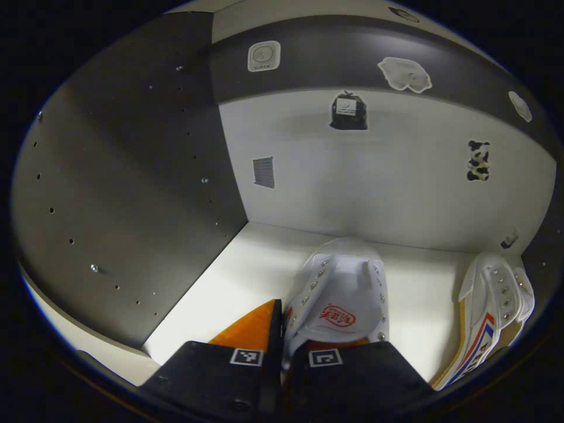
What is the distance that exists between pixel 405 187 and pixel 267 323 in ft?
0.61

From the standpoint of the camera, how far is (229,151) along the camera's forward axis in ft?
0.71

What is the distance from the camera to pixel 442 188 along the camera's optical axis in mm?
142

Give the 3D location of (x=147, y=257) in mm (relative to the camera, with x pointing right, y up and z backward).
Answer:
(-126, -48, -138)

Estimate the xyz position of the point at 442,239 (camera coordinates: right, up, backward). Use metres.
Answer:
(0.212, -0.042, -0.179)

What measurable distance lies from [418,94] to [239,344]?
0.777 feet

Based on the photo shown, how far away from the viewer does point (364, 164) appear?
0.17 metres

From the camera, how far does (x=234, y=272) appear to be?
231 mm

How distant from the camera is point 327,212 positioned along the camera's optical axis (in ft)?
0.73

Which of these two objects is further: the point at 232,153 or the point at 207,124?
the point at 232,153

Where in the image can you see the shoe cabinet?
[108, 176]

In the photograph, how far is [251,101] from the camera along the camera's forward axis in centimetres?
15.8

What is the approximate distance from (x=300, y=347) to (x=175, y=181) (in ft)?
0.60

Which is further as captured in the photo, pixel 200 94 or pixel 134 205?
pixel 200 94

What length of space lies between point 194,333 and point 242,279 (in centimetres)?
10.2

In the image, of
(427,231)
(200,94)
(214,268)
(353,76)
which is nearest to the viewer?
(353,76)

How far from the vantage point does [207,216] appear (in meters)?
0.21

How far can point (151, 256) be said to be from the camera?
143mm
